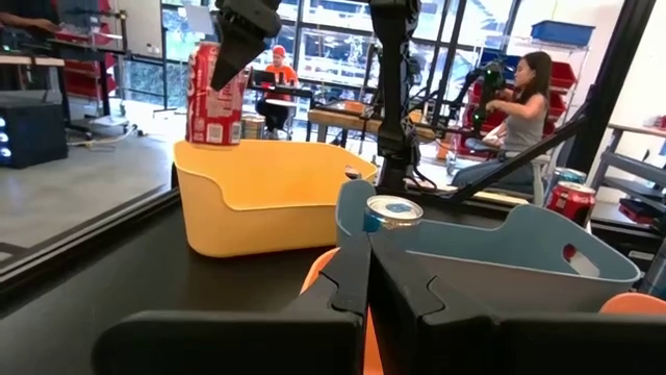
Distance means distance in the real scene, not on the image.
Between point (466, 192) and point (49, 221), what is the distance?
2.36 meters

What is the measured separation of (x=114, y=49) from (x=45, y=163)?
5.018 feet

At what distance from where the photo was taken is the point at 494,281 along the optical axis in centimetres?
27.3

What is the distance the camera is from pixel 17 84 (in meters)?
3.10

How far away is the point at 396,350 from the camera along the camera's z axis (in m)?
0.07

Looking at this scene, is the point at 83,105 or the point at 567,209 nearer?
the point at 567,209

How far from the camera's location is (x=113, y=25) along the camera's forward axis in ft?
11.97

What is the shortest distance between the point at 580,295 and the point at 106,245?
516 mm

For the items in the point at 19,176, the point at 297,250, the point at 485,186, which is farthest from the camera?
the point at 19,176

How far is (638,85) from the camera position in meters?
2.98

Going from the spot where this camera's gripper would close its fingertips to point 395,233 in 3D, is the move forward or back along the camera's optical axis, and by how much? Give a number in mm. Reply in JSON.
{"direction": "forward", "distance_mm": 188}

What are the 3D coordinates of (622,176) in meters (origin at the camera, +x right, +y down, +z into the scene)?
(2.597, -0.128, 3.019)

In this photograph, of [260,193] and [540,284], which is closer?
[540,284]

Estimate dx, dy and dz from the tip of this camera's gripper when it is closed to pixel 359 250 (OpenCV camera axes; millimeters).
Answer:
(-4, -3, -21)

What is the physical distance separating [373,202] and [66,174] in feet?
10.50

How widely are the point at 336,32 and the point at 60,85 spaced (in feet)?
9.71

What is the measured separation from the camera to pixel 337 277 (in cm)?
7.3

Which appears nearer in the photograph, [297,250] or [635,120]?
[297,250]

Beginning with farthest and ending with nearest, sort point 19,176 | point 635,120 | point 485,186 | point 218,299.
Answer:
1. point 635,120
2. point 19,176
3. point 485,186
4. point 218,299

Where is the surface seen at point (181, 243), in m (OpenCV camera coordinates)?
(-0.212, 0.072, 0.459)

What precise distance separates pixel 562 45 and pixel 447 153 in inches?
62.71

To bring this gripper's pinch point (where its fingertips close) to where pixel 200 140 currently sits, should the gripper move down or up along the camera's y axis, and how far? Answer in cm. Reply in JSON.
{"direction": "up", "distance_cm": 8.4}

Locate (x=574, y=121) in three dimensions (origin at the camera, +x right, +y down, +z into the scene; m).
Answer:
(0.466, -0.135, 0.651)

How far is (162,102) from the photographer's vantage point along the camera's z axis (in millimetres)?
4529

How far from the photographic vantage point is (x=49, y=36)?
3.20 m

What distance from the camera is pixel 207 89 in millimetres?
393

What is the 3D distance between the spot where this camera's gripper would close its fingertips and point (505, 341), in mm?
75
